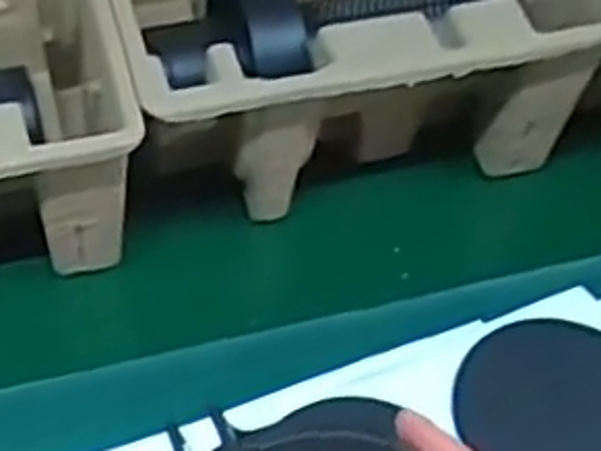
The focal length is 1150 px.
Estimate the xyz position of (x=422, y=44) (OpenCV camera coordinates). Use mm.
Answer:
(52, -79, 517)

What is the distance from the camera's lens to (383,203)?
0.61 m

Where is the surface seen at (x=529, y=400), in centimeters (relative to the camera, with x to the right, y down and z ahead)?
(10.0, 7.7, 51.5)

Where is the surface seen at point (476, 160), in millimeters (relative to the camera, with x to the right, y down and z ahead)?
(92, -34, 624)

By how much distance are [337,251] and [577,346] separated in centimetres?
13.1

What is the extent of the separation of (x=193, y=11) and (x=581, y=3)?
189mm

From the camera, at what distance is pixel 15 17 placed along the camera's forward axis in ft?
1.71

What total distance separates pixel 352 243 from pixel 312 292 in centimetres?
3.3

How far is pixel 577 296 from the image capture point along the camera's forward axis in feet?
1.80

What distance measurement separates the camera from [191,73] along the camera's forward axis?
53.4cm

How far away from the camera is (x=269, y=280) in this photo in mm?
597

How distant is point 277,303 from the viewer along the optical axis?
0.60 metres

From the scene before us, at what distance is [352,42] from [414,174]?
0.426ft

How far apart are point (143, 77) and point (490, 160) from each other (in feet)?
0.68

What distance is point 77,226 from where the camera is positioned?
526 mm

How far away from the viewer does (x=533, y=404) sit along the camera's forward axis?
51.4 cm

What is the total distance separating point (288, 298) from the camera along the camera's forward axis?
599 mm

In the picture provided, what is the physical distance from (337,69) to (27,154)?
0.14m
